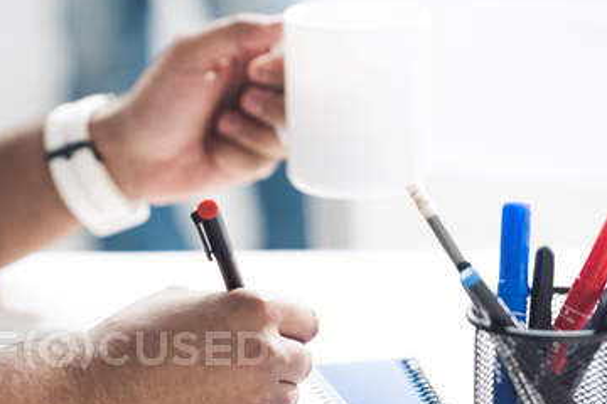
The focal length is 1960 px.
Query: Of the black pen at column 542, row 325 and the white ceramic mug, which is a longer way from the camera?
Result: the white ceramic mug
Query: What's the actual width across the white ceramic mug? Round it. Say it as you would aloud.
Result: three inches
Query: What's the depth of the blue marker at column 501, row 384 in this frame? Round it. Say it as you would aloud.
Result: thirty-four inches
